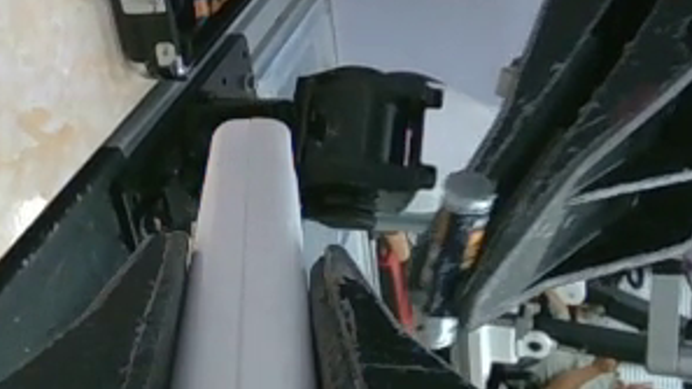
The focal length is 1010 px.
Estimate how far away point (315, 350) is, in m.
0.113
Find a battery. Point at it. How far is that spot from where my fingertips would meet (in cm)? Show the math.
Where the fingertips would meet: at (242, 269), depth: about 14.9 cm
Battery: at (455, 236), depth: about 21.9 cm
Ahead = object depth - fingertip depth = 21.9 - 14.9 = 7.0 cm
Right of the fingertips: about 4.6 cm
Down from the fingertips: about 0.2 cm
Total distance = sqrt(ahead^2 + right^2 + down^2) = sqrt(7.0^2 + 4.6^2 + 0.2^2) = 8.4 cm
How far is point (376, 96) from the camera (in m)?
0.560
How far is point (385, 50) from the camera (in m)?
0.920
